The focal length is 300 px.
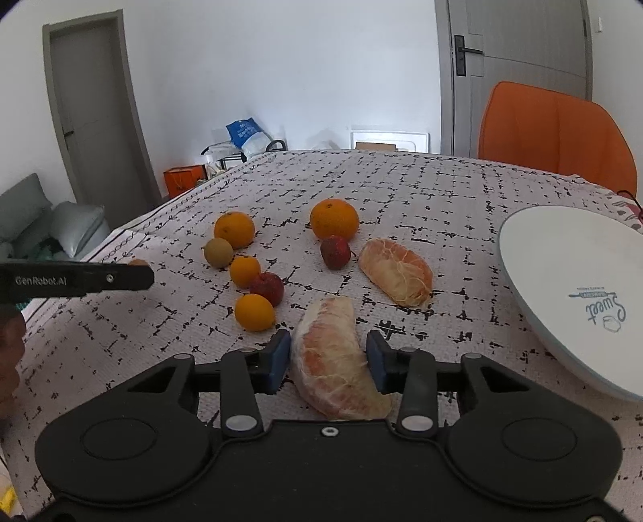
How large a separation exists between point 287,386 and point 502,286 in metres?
0.162

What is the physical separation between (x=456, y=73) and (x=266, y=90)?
1.195m

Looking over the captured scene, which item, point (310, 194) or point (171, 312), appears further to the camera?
point (310, 194)

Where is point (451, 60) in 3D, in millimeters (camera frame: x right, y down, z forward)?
(631, -1067, 1197)

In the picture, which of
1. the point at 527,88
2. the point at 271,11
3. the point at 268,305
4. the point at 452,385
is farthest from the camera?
the point at 271,11

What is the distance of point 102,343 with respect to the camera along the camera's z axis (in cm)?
18.1

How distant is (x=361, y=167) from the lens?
0.429 metres

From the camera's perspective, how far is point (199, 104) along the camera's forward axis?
1930 millimetres

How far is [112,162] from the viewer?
6.375ft

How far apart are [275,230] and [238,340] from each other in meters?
0.139

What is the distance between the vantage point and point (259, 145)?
5.852 feet

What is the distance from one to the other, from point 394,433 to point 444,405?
0.088 m

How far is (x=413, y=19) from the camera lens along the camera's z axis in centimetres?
113.9

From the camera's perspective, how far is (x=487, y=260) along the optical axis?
0.219 metres

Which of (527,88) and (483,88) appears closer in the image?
(527,88)

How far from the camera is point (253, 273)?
219 mm

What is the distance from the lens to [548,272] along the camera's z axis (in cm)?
18.5

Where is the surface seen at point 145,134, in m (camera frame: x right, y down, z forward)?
(-1.650, -1.165, 2.123)

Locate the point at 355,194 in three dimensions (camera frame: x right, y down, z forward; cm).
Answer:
(2.9, -8.0, 33.4)

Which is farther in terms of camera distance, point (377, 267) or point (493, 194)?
point (493, 194)

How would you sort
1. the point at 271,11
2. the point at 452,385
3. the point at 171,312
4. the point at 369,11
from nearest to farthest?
the point at 452,385, the point at 171,312, the point at 369,11, the point at 271,11

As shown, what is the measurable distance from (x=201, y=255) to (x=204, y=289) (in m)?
0.059

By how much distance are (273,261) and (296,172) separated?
0.238 meters
